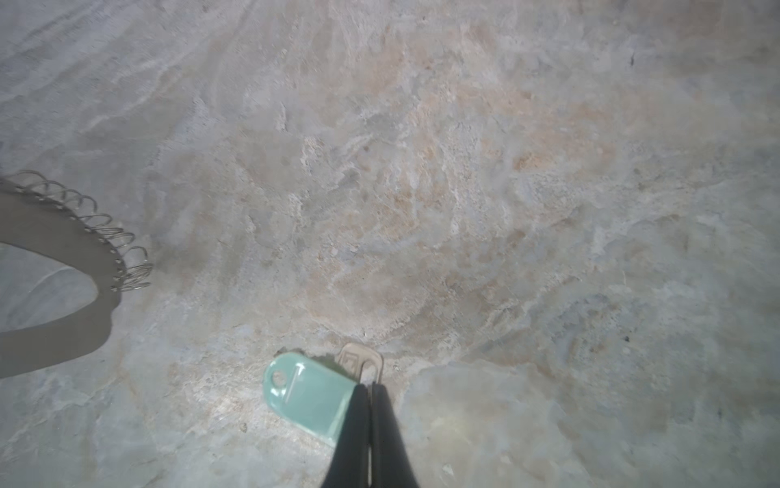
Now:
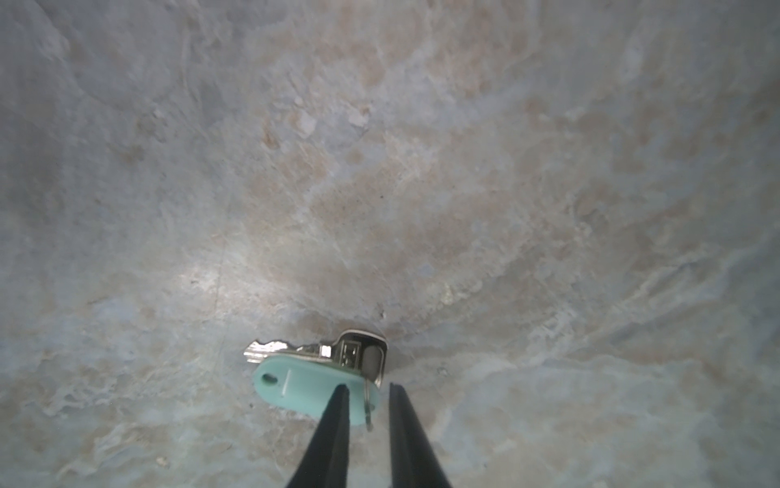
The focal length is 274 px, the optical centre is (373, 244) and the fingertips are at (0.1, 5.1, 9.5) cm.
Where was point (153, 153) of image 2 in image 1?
[276, 262]
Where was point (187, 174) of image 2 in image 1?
[287, 270]
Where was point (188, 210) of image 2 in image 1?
[284, 284]
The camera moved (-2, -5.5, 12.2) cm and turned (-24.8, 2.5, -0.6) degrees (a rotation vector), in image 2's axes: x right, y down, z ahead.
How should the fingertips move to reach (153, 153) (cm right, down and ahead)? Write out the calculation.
Match in image 1: (276, 262)
Lens distortion: small
Corrected for the turn = (276, 262) rotated by (24.8, -2.5, 0.6) degrees = (255, 137)
Parallax in x = 255 − 153 = 102 px
Pixels from centre = 255 − 373 = -118 px
Depth = (focal length × move right − pixels from centre × move ahead) / parallax = (274 × (-2) − (-118) × 12.2) / 102 = (-548 − (-1439.6)) / 102 = 891.6 / 102 = 8.7 cm
Right of the camera ≈ -7.0 cm
Down from the camera ≈ -2.7 cm
From the fingertips = (right, down, depth) − fingertips = (-7.0, -2.7, 8.7) − (0.1, 5.1, 9.5) = (-7.1, -7.8, -0.8) cm
Would the fingertips close on that exact spot? no
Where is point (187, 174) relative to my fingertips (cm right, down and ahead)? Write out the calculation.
Match in image 1: (287, 270)
Lens distortion: small
Corrected for the turn = (287, 270) rotated by (24.8, -2.5, 0.6) degrees = (269, 146)
Parallax in x = 269 − 187 = 82 px
Pixels from centre = 269 − 373 = -104 px
Depth = (focal length × move right − pixels from centre × move ahead) / parallax = (274 × (-2) − (-104) × 12.2) / 82 = (-548 − (-1268.8)) / 82 = 720.8 / 82 = 8.8 cm
Right of the camera ≈ -6.0 cm
Down from the camera ≈ -2.1 cm
From the fingertips = (right, down, depth) − fingertips = (-6.0, -2.1, 8.8) − (0.1, 5.1, 9.5) = (-6.1, -7.2, -0.7) cm
Would the fingertips close on that exact spot? no
